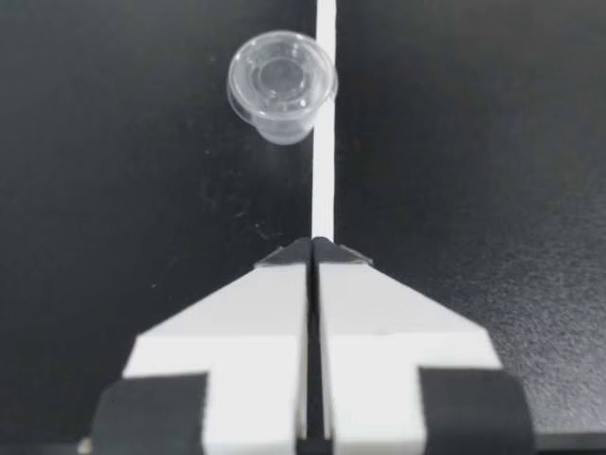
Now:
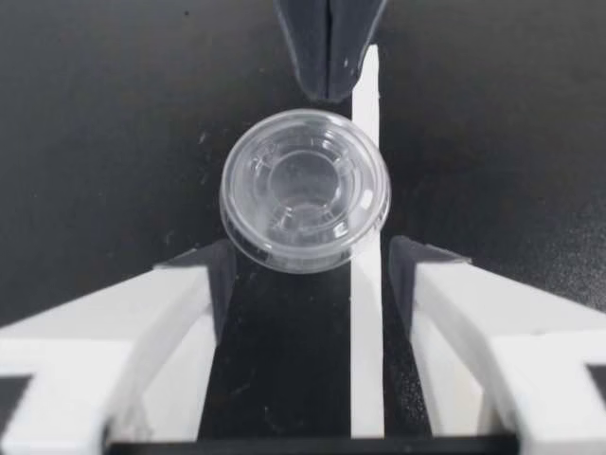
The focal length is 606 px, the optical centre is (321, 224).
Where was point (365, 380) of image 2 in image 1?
[322, 207]
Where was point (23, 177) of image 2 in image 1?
[89, 82]
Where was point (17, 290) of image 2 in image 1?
[90, 153]
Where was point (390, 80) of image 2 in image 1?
[344, 18]
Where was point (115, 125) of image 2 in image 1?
[152, 48]
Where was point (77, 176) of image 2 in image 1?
[127, 81]
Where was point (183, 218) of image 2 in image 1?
[201, 108]
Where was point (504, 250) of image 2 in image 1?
[416, 129]
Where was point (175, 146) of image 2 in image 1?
[194, 62]
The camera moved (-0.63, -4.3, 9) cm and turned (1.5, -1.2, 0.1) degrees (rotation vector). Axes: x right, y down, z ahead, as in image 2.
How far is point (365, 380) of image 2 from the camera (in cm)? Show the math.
In image 1: (322, 207)
Lens distortion: small
With the camera's turn undone = (322, 207) rotated by (-1.5, 1.2, -0.1) degrees = (335, 223)
Shift in y = 223 - 380 = -157 px
Pixels from centre = 223 - 224 = -1 px
Depth = (focal length * move down - pixels from centre * move ahead) / shift = (606 * (-4.3) - (-1) * 9) / (-157) = (-2605.8 - (-9)) / (-157) = -2596.8 / (-157) = 16.5 cm
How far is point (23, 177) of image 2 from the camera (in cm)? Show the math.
In image 1: (89, 82)
Lens distortion: small
With the camera's turn undone = (89, 82) rotated by (-1.5, 1.2, -0.1) degrees = (104, 100)
Shift in x = 104 - 23 = 81 px
Pixels from centre = 104 - 321 = -217 px
Depth = (focal length * move right - pixels from centre * move ahead) / shift = (606 * (-0.63) - (-217) * 9) / 81 = (-381.78 - (-1953)) / 81 = 1571.22 / 81 = 19.4 cm
